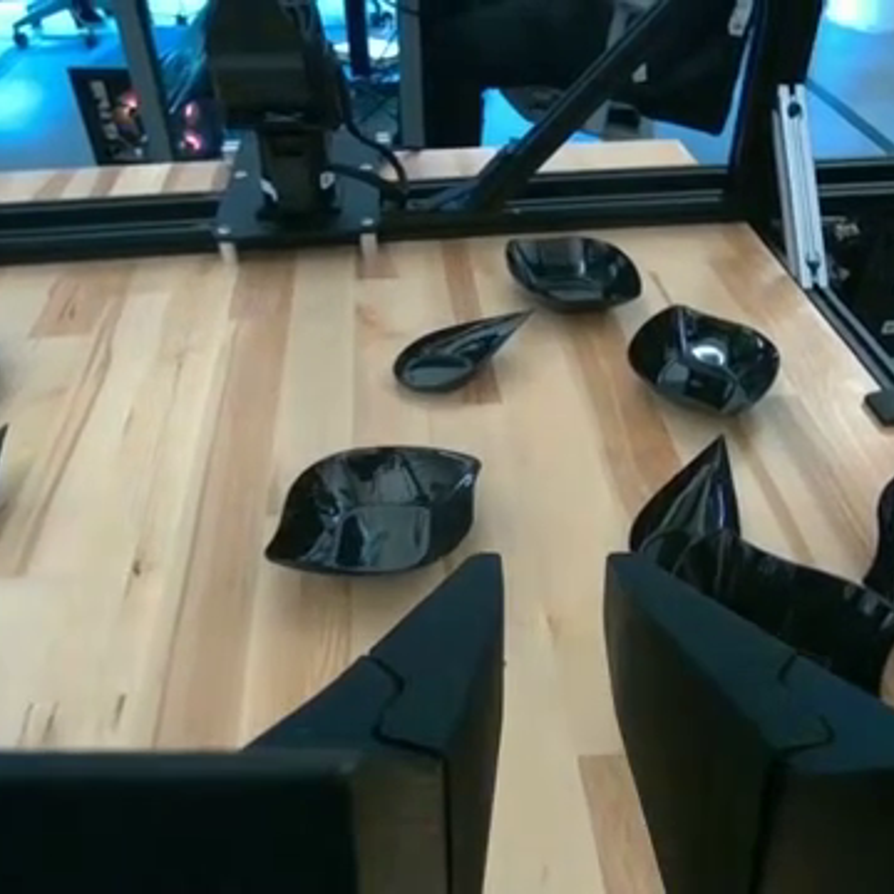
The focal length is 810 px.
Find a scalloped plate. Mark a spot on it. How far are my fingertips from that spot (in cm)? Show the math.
Where the fingertips would meet: at (558, 595), depth ≈ 11.0 cm
Scalloped plate: at (373, 507), depth ≈ 37.1 cm
Forward = object depth − fingertip depth = 37.1 − 11.0 = 26.1 cm
Right of the fingertips ≈ -6.1 cm
Down from the fingertips ≈ 0.5 cm
Straight-line distance = √(forward² + right² + down²) = √(26.1² + (-6.1)² + 0.5²) = 26.8 cm
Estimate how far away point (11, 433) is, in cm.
45.9
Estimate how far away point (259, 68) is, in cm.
51.8
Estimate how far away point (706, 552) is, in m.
0.351
